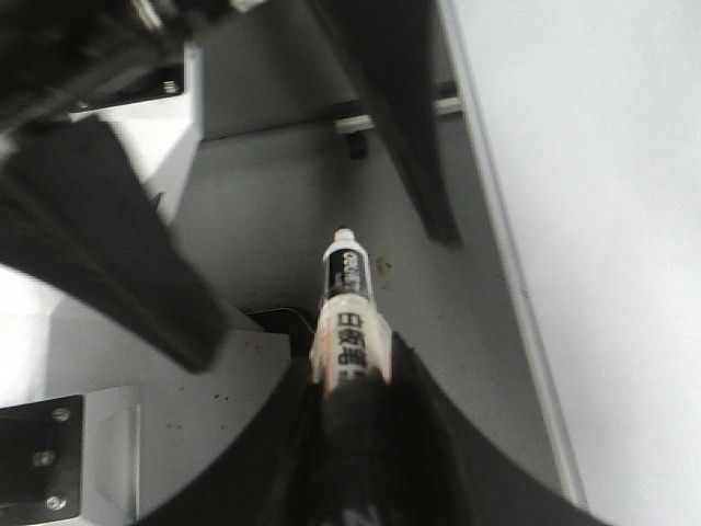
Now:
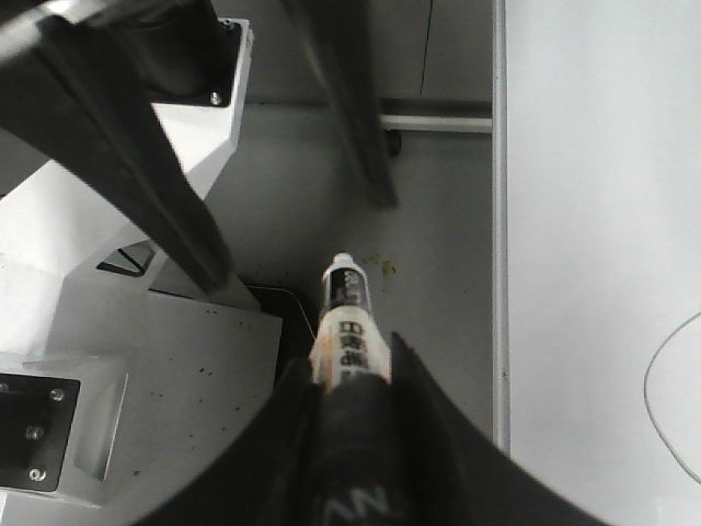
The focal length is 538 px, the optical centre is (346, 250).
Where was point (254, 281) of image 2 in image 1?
[253, 309]
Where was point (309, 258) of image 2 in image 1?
[302, 275]
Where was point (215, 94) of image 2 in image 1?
[169, 83]
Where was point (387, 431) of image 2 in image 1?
on the gripper
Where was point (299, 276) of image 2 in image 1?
[297, 296]
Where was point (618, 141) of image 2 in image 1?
[578, 32]
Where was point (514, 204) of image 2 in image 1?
[491, 132]
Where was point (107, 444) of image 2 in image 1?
[133, 479]
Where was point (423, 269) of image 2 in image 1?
[418, 259]
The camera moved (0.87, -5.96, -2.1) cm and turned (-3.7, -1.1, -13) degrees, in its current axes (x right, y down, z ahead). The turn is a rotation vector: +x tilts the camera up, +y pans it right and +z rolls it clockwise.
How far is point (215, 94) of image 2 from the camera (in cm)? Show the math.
In image 1: (169, 83)
Lens distortion: small
With the camera's turn undone = (169, 83) rotated by (3.7, 1.1, 13) degrees = (223, 10)
Parallax in y = 10 - 94 = -84 px
Pixels from centre = 10 - 250 = -240 px
Depth = (focal length × move down - pixels from centre × move ahead) / parallax = (538 × (-5.96) - (-240) × (-2.1)) / (-84) = (-3206.48 - 504) / (-84) = -3710.48 / (-84) = 44.2 cm
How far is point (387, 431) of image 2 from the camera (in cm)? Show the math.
In image 1: it moves with the camera, so can't triangulate
Estimated depth ≈ 8.3 cm
